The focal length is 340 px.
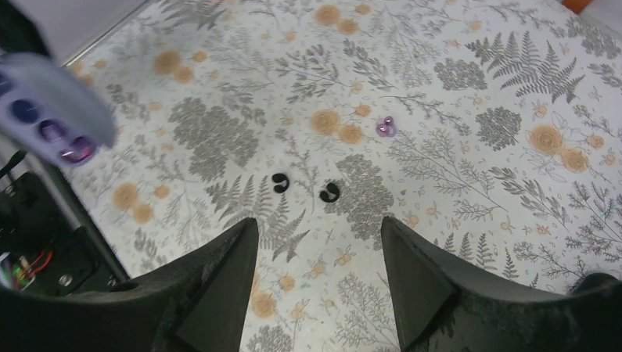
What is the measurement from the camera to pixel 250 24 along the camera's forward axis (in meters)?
0.545

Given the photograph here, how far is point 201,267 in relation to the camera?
0.090 metres

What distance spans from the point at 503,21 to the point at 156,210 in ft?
1.843

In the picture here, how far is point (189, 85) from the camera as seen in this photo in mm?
528

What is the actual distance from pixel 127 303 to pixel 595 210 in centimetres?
49.9

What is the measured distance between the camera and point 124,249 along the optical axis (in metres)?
0.465

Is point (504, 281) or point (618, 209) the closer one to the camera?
point (504, 281)

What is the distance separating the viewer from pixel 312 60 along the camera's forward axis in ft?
1.668

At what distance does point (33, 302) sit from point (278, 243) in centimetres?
40.3

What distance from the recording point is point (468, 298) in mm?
63

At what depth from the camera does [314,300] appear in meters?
0.408

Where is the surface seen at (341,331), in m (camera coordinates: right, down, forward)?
(0.036, 0.184, 0.394)

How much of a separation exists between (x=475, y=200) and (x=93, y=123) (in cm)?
40.0

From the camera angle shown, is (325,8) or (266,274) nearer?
(266,274)

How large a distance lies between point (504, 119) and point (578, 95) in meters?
0.103

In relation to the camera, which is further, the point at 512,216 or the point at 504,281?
the point at 512,216

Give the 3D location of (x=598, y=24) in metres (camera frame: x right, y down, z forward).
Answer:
(0.399, -0.210, 0.458)

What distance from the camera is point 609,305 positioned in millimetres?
35

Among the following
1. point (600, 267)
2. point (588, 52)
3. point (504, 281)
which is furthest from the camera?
point (588, 52)

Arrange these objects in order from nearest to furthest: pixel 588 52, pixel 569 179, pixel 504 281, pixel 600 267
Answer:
pixel 504 281
pixel 600 267
pixel 569 179
pixel 588 52

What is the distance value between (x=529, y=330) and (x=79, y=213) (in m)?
0.581

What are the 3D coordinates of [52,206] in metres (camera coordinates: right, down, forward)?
(-0.374, 0.045, 0.494)

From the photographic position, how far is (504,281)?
0.078 meters
